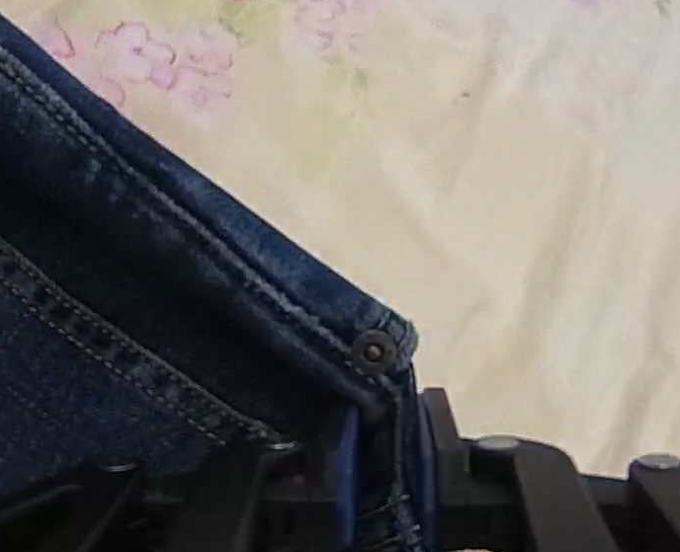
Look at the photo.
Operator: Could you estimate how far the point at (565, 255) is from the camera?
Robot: 13.9 in
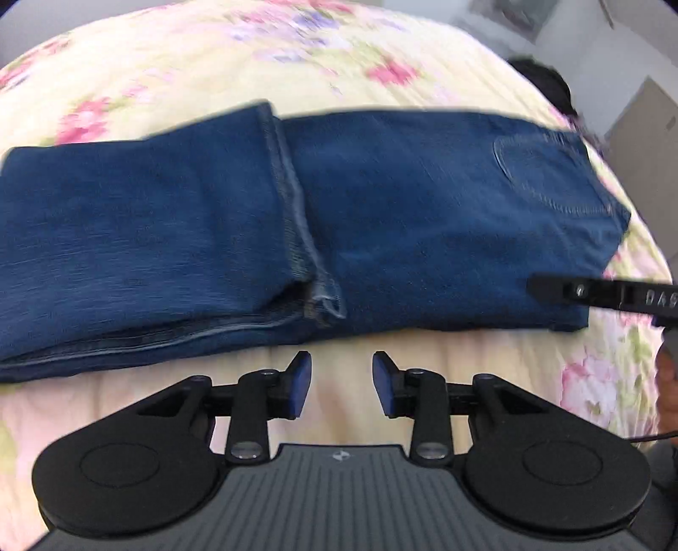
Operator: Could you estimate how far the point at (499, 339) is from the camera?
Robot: 8.5 in
